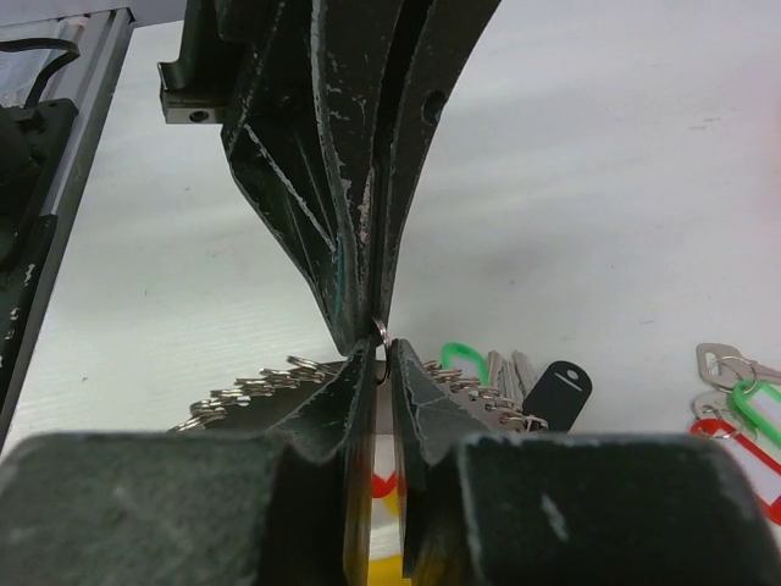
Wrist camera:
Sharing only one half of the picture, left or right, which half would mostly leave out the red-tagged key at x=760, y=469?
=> left
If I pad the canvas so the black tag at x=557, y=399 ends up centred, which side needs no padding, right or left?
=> left
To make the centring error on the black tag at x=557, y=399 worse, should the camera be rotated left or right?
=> left
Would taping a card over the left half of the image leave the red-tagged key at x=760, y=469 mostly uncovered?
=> yes
